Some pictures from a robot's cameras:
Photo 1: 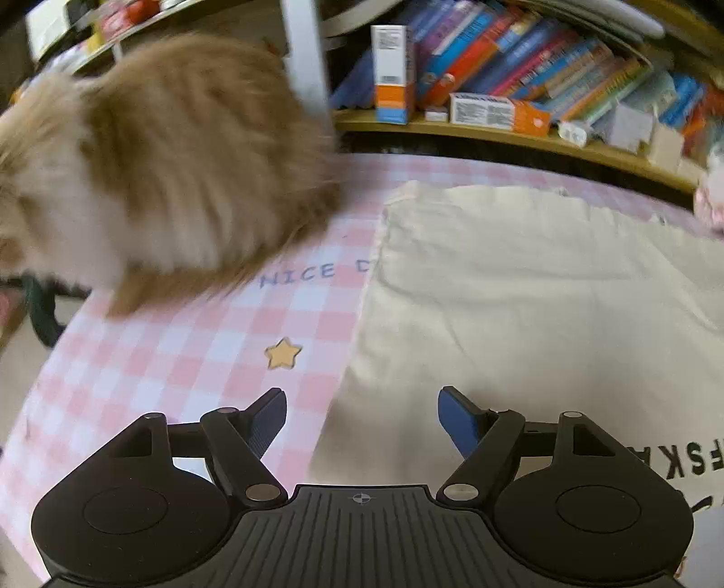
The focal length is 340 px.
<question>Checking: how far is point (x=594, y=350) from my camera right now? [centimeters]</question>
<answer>20.4cm.</answer>
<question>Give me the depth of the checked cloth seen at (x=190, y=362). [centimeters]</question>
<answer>22.6cm.</answer>
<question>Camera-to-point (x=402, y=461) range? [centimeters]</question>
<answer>17.1cm.</answer>
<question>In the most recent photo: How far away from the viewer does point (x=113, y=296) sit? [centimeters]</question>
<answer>27.7cm.</answer>
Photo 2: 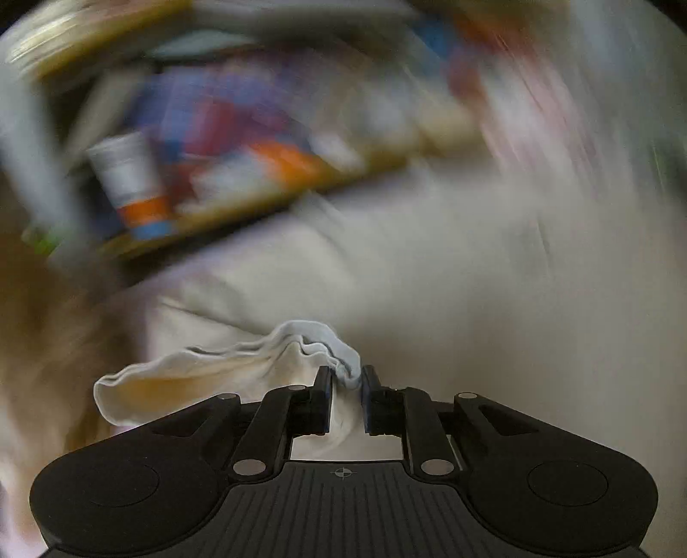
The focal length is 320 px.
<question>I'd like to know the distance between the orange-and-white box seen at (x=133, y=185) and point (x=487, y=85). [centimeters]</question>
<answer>56.4cm.</answer>
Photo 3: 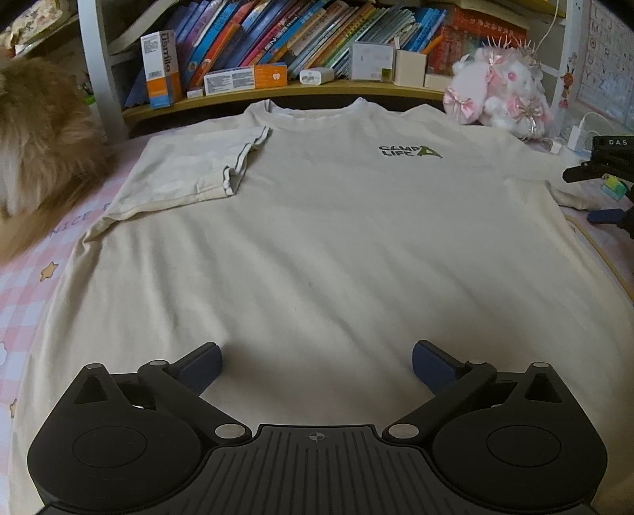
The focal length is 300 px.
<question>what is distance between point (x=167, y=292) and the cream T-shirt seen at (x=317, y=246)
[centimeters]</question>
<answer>10.6cm.</answer>
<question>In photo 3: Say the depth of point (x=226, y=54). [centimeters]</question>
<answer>41.2cm.</answer>
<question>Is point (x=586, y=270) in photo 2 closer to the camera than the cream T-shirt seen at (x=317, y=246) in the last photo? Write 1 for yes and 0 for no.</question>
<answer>0</answer>
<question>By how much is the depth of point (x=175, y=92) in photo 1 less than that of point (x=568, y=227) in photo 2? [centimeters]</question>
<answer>10.8cm.</answer>
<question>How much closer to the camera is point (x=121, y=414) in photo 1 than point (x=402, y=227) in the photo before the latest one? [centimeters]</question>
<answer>14.0cm.</answer>
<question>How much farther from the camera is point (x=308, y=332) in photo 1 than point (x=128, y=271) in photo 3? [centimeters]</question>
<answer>5.0cm.</answer>
